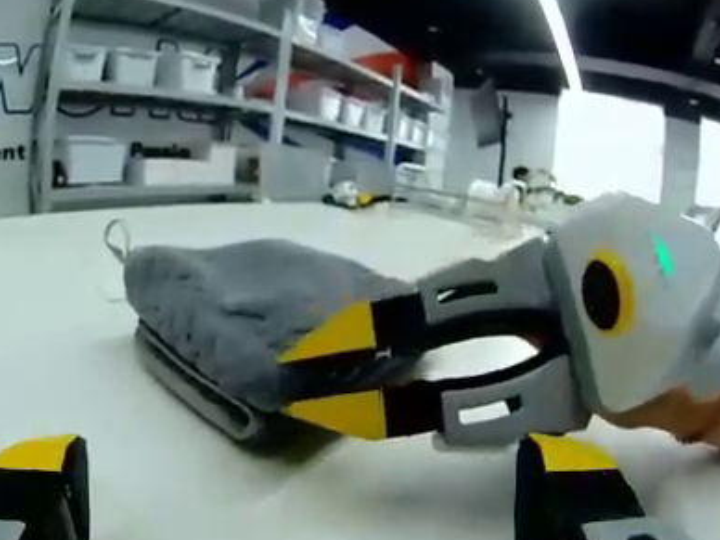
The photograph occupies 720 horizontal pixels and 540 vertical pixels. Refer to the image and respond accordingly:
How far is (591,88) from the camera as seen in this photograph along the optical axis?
504.8 centimetres

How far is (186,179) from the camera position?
2.28 m

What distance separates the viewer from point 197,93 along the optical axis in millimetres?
1975

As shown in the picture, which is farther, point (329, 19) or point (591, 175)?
point (591, 175)

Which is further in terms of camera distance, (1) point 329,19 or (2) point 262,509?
(1) point 329,19

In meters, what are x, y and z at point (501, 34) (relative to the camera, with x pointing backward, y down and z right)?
(-4.391, -3.121, 2.034)

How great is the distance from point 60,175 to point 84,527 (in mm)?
2311

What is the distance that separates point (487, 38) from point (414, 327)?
5.77 m

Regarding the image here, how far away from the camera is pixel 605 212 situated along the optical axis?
0.11 m

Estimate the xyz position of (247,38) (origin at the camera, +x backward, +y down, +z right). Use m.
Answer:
(-2.434, -1.702, -0.760)

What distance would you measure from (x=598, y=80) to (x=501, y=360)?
669.0 cm

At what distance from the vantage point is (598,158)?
517.3 cm

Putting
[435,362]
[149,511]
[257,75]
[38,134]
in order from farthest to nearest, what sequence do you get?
[257,75]
[38,134]
[435,362]
[149,511]

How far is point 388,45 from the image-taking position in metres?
4.55

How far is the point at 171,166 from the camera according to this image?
2.15m

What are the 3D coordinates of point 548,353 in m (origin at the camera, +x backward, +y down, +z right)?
(-0.154, 0.035, 0.082)

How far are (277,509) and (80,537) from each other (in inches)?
3.56

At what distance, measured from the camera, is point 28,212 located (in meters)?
1.76

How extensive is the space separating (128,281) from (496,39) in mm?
5845

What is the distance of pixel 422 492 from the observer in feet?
0.53

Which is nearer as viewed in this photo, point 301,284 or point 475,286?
point 475,286

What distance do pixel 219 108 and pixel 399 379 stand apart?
2.88 meters

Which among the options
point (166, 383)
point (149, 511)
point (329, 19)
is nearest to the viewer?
point (149, 511)
